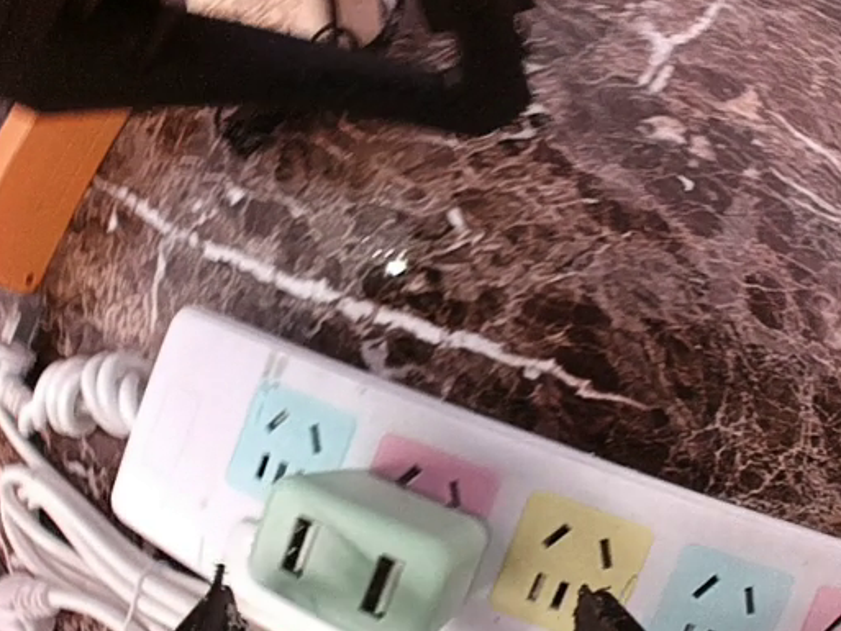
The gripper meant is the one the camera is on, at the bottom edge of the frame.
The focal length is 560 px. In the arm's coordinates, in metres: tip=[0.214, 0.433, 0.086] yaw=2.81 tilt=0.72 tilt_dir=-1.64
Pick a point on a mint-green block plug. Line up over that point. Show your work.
Mint-green block plug: at (381, 561)
Where the gripper would land: (431, 618)
Error right in the picture ≈ -0.009 m
Error up in the picture ≈ 0.011 m
Picture right, in the arm's axes = (cos(yaw), sin(yaw)) = (cos(2.81), sin(2.81)) = (-0.946, 0.326)
Picture up, in the arm's axes = (-sin(yaw), cos(yaw)) = (-0.326, -0.946)
Move = error right × picture right + error up × picture up = -0.009 × (-0.946, 0.326) + 0.011 × (-0.326, -0.946) = (0.005, -0.013) m
New position = tip + move = (0.214, 0.433) + (0.005, -0.013) = (0.219, 0.420) m
Length of the move = √(0.005² + (-0.013)²) = 0.014 m
Lined up already (within 0.02 m)? 0.014 < 0.02, so yes
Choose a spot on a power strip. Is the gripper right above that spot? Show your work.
Power strip: at (807, 630)
Where the gripper would land: (431, 618)
Error right in the picture ≈ 0.091 m
Error up in the picture ≈ -0.021 m
Picture right, in the arm's axes = (cos(yaw), sin(yaw)) = (cos(2.81), sin(2.81)) = (-0.946, 0.326)
Picture up, in the arm's axes = (-sin(yaw), cos(yaw)) = (-0.326, -0.946)
Move = error right × picture right + error up × picture up = 0.091 × (-0.946, 0.326) + (-0.021) × (-0.326, -0.946) = (-0.079, 0.050) m
New position = tip + move = (0.214, 0.433) + (-0.079, 0.050) = (0.135, 0.483) m
Length of the move = √((-0.079)² + 0.050²) = 0.093 m
Lined up (within 0.02 m)? 0.093 ≥ 0.02, so no
